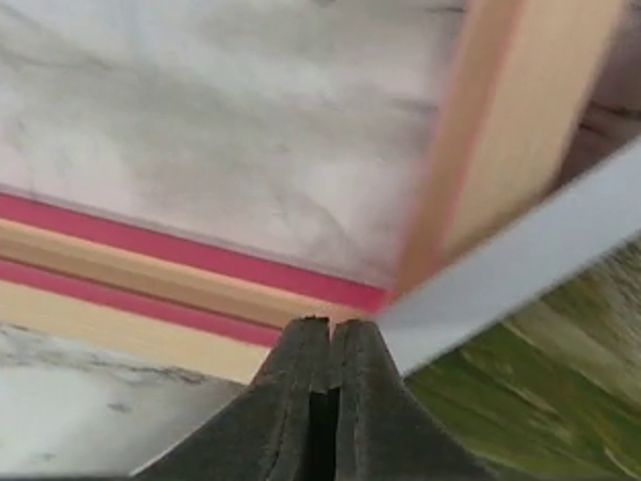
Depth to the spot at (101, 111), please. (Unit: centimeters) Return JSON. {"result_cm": 16.6}
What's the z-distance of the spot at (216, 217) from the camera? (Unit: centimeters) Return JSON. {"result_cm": 17.8}
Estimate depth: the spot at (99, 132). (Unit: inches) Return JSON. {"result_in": 6.7}
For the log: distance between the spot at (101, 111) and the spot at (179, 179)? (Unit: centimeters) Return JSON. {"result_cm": 2.1}
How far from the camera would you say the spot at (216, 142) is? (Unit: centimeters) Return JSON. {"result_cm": 16.5}
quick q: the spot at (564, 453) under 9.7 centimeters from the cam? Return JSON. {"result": false}
